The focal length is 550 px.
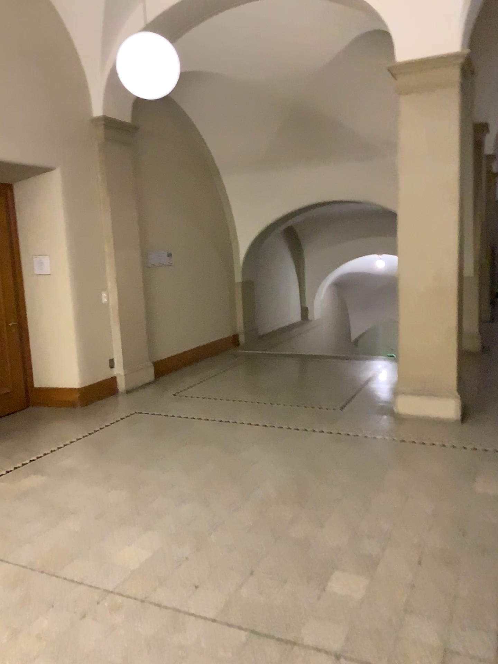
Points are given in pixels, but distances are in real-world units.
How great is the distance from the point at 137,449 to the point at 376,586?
8.50ft

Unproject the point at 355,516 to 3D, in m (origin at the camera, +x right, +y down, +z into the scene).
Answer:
(0.67, 1.20, 3.44)

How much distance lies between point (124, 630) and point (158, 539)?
0.78m

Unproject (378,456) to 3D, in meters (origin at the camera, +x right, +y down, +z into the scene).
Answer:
(1.04, 1.04, 4.35)

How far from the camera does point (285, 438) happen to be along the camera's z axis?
192 inches

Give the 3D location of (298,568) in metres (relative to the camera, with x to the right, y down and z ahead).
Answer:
(0.27, 1.29, 2.92)

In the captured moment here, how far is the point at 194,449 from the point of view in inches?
186

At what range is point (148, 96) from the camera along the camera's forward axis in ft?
14.4

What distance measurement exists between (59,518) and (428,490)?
2454 mm

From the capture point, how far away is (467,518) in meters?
3.33

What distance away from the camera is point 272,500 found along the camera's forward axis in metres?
3.70

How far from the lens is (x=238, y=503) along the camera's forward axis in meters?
3.69

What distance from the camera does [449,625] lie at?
8.02 feet

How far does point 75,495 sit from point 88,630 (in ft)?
4.87

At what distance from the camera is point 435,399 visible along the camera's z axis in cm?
495

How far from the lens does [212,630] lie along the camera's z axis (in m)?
2.47
